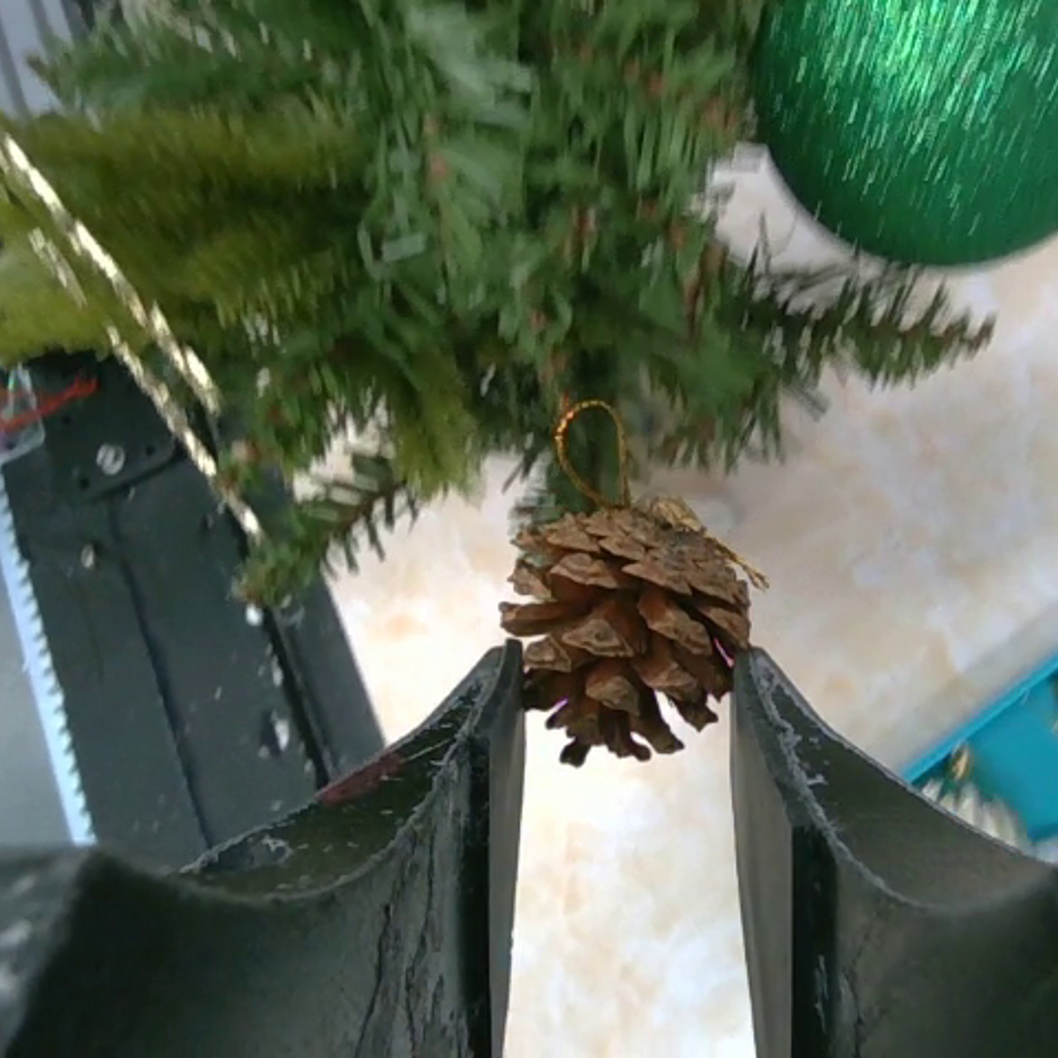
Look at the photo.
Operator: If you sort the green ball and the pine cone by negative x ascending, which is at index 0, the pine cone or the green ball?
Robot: the green ball
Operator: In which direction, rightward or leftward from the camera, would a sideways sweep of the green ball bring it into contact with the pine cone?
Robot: leftward
